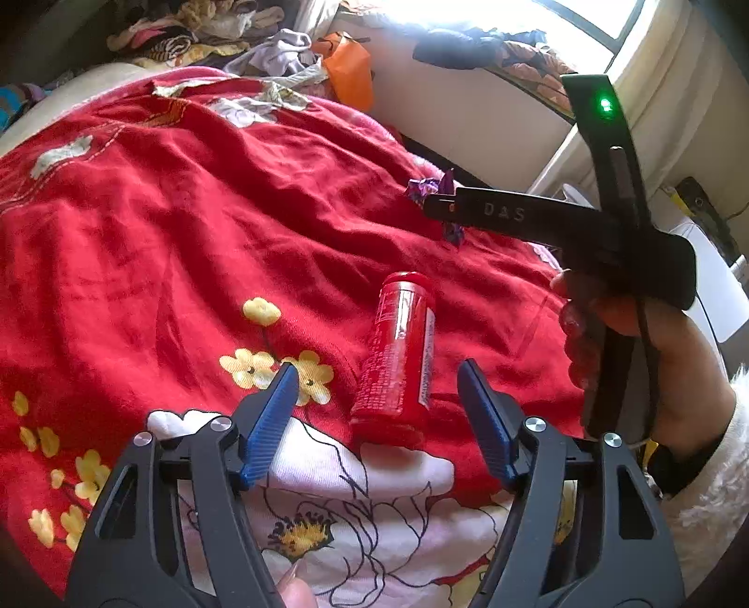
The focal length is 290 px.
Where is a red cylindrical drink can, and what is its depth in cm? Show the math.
Position in the image: (398, 356)
Edges: (367, 353), (431, 363)
Size in pixels = √((431 − 367)² + (363 − 353)²) = 65 px
Actual size ≈ 3.0 cm
Depth = focal length × actual size ÷ size in pixels = 290 × 3.0 ÷ 65 = 13.4 cm
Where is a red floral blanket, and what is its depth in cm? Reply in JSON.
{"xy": [187, 225], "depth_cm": 14.6}
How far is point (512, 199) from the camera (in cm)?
11.0
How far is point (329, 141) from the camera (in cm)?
24.7
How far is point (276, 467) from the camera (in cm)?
8.8
